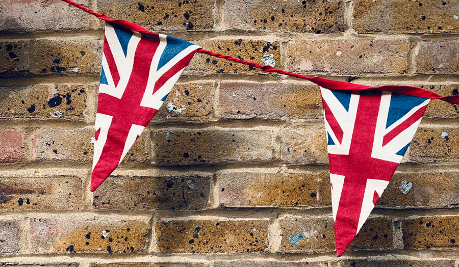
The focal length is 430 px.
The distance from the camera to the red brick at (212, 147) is 78 cm.
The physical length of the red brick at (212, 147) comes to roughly 21 cm.
